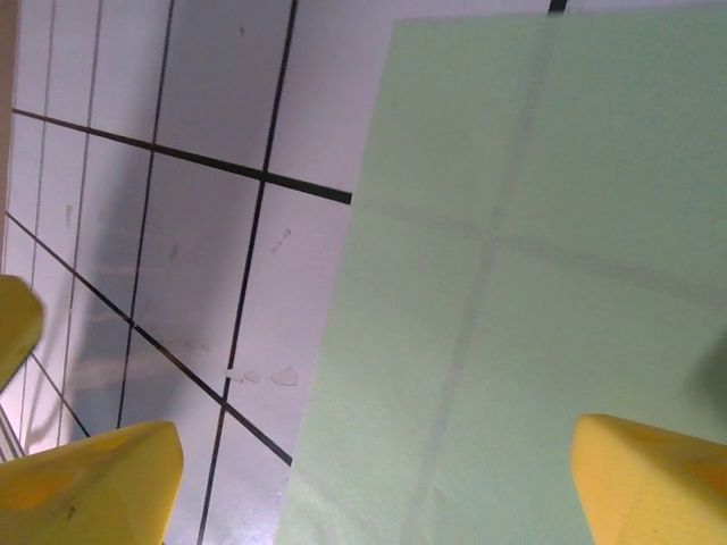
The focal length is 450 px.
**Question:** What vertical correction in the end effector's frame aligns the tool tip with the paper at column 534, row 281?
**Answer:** up by 2.3 centimeters

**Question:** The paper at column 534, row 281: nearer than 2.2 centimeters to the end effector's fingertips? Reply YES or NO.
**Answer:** NO

